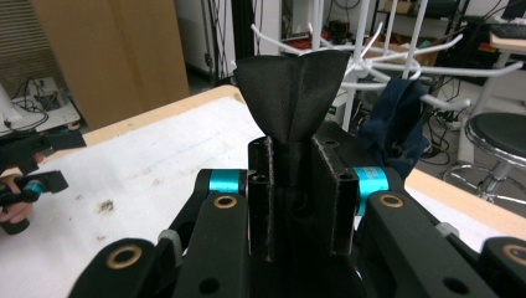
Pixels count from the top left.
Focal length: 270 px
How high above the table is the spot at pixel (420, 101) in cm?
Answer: Relative to the table, the height of the spot at pixel (420, 101) is 19.8 cm.
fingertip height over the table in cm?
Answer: The tool tip's height over the table is 20.3 cm.
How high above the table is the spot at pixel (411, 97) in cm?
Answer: Relative to the table, the height of the spot at pixel (411, 97) is 19.9 cm.
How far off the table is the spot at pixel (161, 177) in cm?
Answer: Relative to the table, the height of the spot at pixel (161, 177) is 0.0 cm.
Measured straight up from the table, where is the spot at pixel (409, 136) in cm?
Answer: Relative to the table, the height of the spot at pixel (409, 136) is 16.9 cm.
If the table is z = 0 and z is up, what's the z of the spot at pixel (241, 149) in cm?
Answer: Relative to the table, the height of the spot at pixel (241, 149) is 0.0 cm.
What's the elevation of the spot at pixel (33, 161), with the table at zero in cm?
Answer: The spot at pixel (33, 161) is 7.7 cm above the table.
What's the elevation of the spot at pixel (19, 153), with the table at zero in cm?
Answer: The spot at pixel (19, 153) is 9.5 cm above the table.
